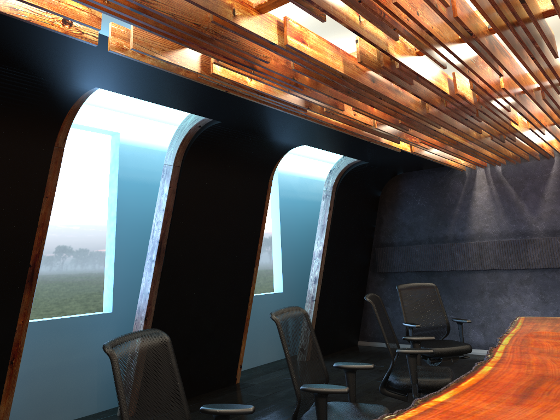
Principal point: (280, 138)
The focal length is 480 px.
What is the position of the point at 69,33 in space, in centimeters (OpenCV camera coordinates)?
(-127, -63, 289)

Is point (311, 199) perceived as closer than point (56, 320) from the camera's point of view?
No

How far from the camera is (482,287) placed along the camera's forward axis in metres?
7.76

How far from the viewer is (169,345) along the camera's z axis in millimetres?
2598

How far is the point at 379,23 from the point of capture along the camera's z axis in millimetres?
2931

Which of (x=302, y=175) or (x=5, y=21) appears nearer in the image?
(x=5, y=21)

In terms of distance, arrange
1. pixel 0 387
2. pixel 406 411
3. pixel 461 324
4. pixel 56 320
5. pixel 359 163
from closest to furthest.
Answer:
pixel 406 411
pixel 0 387
pixel 56 320
pixel 461 324
pixel 359 163

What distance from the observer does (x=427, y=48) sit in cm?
338

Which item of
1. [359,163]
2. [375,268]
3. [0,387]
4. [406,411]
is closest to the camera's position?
[406,411]

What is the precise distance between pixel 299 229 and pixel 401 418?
6.78 m

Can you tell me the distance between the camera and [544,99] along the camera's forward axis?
450 centimetres

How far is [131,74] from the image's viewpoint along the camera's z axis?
3810 millimetres

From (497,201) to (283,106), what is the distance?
5.10 meters

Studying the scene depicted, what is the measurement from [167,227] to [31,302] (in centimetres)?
153

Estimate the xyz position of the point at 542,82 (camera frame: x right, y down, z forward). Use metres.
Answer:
(2.25, -0.48, 4.10)

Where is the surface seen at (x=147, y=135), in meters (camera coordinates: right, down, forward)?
(-1.84, -0.04, 6.65)

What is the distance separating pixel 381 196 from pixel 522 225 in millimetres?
2479

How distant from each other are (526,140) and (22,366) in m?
6.42

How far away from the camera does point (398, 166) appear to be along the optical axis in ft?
26.9

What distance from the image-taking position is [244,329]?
6.45 m

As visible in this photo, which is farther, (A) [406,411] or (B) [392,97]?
(B) [392,97]

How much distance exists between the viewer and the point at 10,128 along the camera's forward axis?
158 inches

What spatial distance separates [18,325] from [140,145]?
281 centimetres
